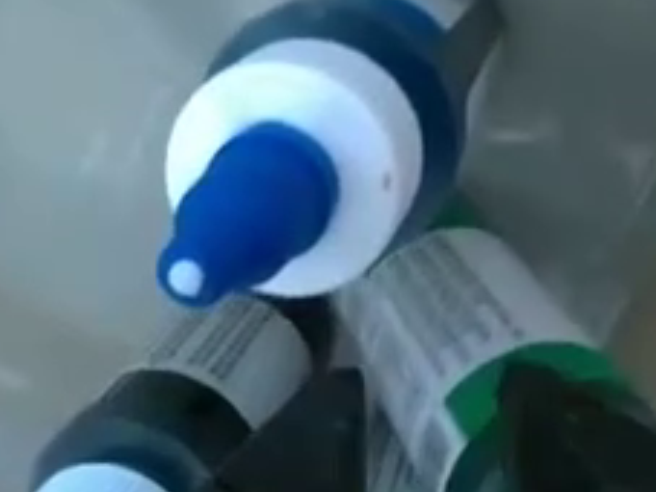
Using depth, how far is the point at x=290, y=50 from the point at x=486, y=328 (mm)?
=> about 48 mm
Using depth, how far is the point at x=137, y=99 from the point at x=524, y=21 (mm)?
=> about 85 mm
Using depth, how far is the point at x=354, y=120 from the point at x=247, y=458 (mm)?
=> about 37 mm
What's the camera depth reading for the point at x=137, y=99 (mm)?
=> about 206 mm
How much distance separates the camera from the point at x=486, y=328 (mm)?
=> about 127 mm
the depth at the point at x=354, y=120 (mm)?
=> about 97 mm
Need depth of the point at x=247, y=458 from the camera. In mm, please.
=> about 80 mm
